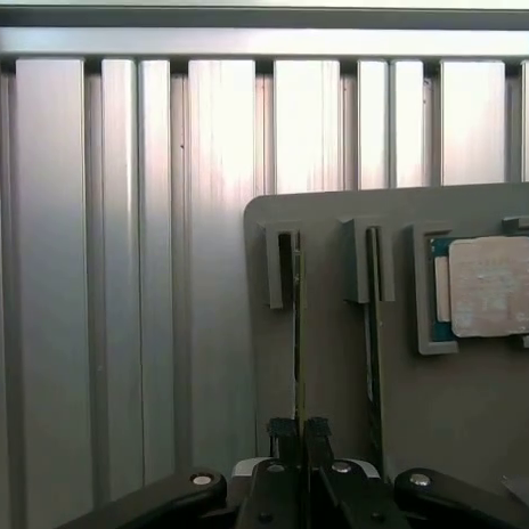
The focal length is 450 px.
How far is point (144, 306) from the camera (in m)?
0.211
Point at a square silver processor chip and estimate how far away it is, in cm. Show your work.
Pixel: (494, 302)
Endpoints: (490, 237), (496, 335)
Size in the image = √((496 − 490)² + (335 − 237)²) = 98 px
Actual size ≈ 4.3 cm
Distance = focal length × actual size / size in the image = 450 × 4.3 / 98 = 19.7 cm
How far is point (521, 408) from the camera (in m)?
0.210
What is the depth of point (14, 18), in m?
0.206
